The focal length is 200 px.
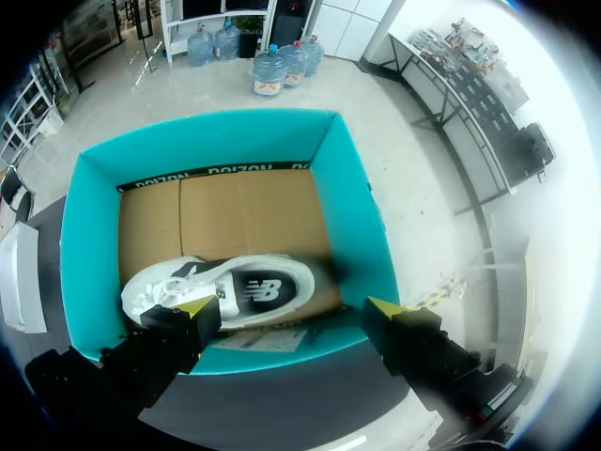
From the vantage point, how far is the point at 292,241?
33.7cm

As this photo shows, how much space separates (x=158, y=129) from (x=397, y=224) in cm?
151.8

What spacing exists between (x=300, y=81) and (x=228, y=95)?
68.4cm

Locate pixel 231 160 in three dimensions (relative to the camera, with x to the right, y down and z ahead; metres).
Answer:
(-0.105, -0.113, 0.308)

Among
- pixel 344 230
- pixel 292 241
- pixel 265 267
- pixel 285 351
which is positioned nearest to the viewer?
pixel 285 351

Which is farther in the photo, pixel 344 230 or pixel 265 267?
pixel 344 230

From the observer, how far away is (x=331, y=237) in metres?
0.34

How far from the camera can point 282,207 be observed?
1.145ft

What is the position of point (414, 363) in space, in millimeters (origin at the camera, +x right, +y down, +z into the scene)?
(43, 48, 49)

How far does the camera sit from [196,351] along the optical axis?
0.238ft

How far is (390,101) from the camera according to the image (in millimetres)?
1831

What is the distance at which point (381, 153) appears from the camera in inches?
59.94

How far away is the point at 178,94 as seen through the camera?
1.30m

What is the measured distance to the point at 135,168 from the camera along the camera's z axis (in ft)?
0.80

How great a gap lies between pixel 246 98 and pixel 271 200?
1537 millimetres

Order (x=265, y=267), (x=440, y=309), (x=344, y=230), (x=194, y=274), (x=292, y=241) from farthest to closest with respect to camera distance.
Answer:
(x=440, y=309) → (x=292, y=241) → (x=344, y=230) → (x=265, y=267) → (x=194, y=274)

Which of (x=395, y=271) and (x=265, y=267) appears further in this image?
(x=395, y=271)

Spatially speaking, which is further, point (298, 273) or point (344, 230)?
point (344, 230)

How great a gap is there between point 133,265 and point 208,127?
266 mm

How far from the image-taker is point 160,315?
0.07m

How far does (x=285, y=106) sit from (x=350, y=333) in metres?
1.70

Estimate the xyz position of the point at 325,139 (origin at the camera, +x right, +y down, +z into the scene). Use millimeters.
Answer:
(50, -143, 297)

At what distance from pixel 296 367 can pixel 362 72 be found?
295.9 centimetres
